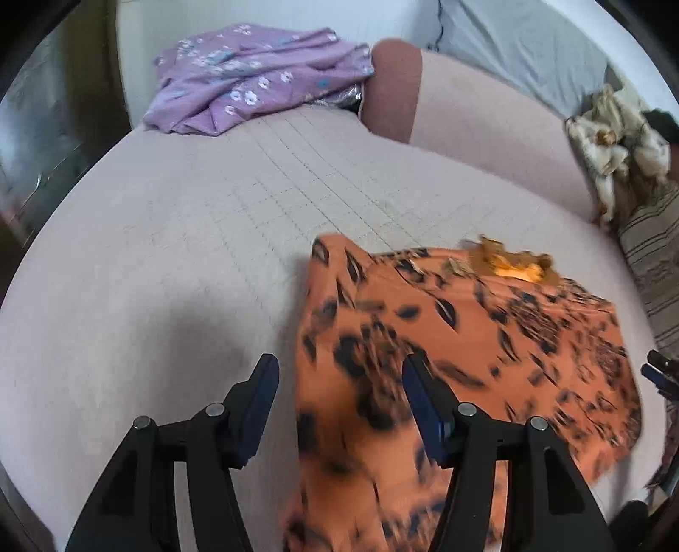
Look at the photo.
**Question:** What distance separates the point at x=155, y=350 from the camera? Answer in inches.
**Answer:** 6.0

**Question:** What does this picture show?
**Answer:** It shows a gripper's black fingers in front of an orange floral cloth spread on a pale bed-like surface, with a purple cloth and a bolster behind it.

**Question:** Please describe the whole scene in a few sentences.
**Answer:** An orange cloth with a dark floral print lies on a pale, quilted-looking surface like a bed, with black gripper fingers in the foreground. Towards the back are a crumpled purple cloth with small white flowers, a pink and brown bolster and a greyish-blue pillow or cushion. More bunched and striped fabric sits along the right side.

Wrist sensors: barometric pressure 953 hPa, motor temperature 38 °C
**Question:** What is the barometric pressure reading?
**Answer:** The barometric pressure reading is 953 hPa.

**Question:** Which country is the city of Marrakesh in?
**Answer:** Marrakesh is in Morocco.

